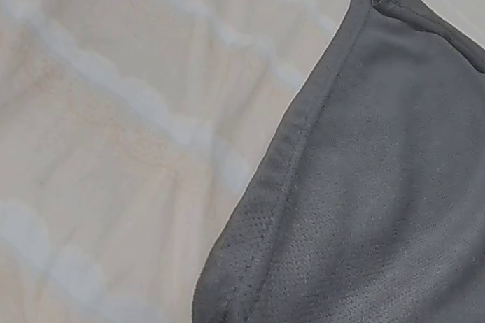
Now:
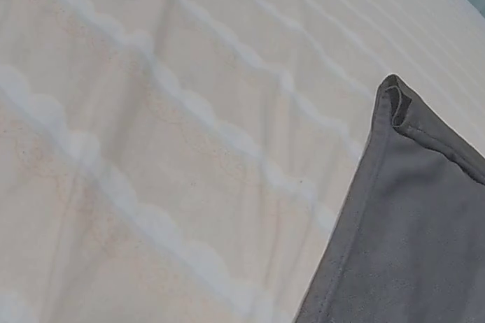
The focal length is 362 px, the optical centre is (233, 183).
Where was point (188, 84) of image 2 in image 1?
out of view
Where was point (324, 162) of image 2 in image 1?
[287, 26]
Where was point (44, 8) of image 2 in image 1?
out of view
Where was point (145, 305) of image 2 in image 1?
[73, 131]
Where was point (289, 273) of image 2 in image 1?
[241, 114]
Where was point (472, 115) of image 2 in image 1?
[472, 18]
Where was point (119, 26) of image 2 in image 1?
out of view
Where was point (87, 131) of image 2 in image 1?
out of view
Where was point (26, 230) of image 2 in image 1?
out of view
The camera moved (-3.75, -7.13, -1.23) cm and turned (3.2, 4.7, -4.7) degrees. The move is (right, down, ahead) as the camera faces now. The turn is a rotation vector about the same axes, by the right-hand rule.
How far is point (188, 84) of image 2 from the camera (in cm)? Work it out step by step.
Same point in image 1: out of view, so can't triangulate
Estimated depth ≈ 21.8 cm
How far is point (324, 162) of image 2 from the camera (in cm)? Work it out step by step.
Same point in image 1: (287, 26)
Lens distortion: too large to triangulate
Estimated depth ≈ 23.9 cm
